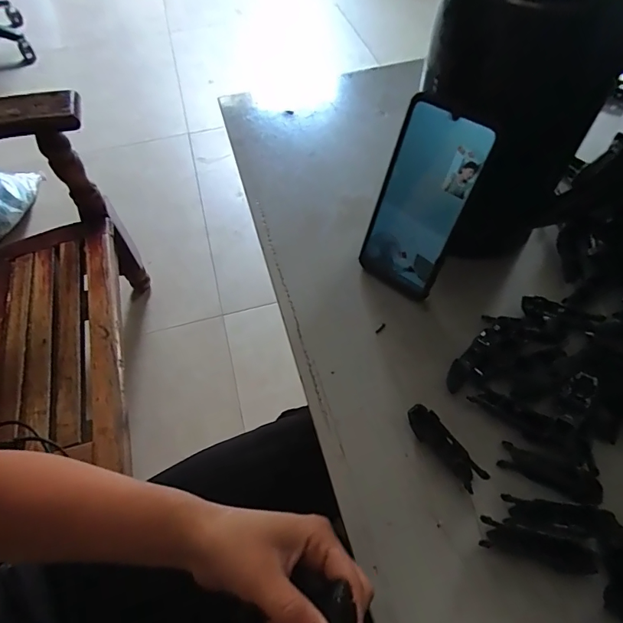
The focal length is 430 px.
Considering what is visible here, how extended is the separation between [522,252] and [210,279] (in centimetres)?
86.5

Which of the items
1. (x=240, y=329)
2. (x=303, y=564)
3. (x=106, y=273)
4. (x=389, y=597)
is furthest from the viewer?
(x=240, y=329)

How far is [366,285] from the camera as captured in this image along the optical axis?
43.8cm

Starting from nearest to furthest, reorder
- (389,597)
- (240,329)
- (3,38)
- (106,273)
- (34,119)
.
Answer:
1. (389,597)
2. (34,119)
3. (106,273)
4. (240,329)
5. (3,38)

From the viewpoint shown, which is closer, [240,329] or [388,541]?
[388,541]

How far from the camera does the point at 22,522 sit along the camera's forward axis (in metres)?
0.282

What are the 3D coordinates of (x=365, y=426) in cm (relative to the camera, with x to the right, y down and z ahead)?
(4.5, 9.6, 35.5)

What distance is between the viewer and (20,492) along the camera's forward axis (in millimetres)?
290

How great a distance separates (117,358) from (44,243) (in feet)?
1.182

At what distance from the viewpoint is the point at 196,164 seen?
1.450 m

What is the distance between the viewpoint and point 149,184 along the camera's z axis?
57.21 inches

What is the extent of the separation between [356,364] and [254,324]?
27.13 inches

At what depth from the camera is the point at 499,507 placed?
0.315 m

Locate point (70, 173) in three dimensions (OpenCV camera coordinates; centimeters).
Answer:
(-45.0, -25.8, 79.8)

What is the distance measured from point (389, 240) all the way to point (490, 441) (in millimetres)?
196

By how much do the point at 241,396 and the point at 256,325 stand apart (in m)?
0.181

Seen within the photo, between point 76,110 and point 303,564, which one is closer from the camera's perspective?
point 303,564

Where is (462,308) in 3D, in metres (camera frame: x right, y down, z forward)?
(0.147, -0.003, 0.415)

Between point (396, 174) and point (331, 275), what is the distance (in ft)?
0.407

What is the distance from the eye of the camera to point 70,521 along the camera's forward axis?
0.283m

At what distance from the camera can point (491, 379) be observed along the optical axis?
14.23 inches

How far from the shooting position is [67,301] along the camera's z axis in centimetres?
79.5

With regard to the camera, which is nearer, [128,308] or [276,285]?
[276,285]
